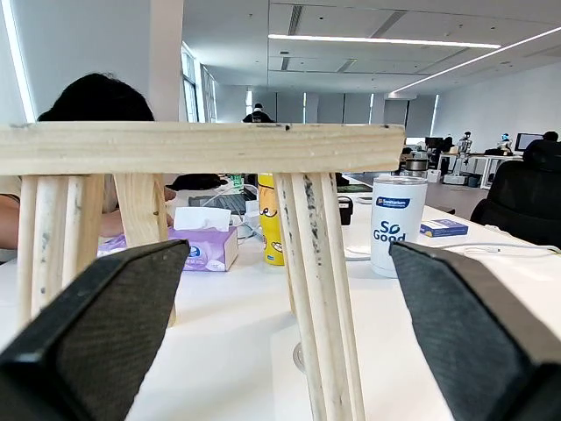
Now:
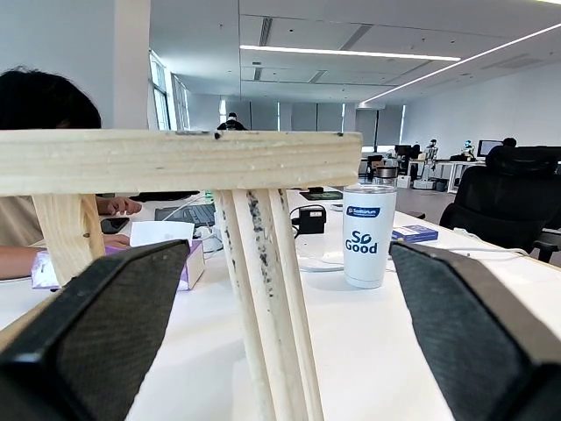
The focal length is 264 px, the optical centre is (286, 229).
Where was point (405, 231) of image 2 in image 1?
[433, 225]
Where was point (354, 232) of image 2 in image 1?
[383, 222]
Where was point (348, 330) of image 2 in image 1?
[374, 313]
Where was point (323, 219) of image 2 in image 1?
[349, 211]
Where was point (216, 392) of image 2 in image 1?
[256, 357]
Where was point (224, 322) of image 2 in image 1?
[259, 300]
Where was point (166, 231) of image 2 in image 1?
[205, 217]
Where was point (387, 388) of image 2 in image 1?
[412, 365]
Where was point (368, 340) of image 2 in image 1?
[394, 324]
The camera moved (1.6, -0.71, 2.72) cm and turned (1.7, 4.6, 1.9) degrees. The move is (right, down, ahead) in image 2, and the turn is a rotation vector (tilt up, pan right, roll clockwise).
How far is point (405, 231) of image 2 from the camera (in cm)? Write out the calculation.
Same point in image 1: (433, 225)
Lens distortion: small
Corrected for the turn = (433, 225) rotated by (-1.7, -4.6, -1.9) degrees = (406, 229)
Disparity in y = 229 - 231 = -2 px, too small to triangulate
Depth by eye ≈ 68.6 cm
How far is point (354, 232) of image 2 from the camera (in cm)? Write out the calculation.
Same point in image 1: (383, 222)
Lens distortion: small
Corrected for the turn = (383, 222) rotated by (-1.7, -4.6, -1.9) degrees = (359, 227)
Disparity in x = 359 - 354 = 5 px, too small to triangulate
Depth by eye ≈ 43.0 cm
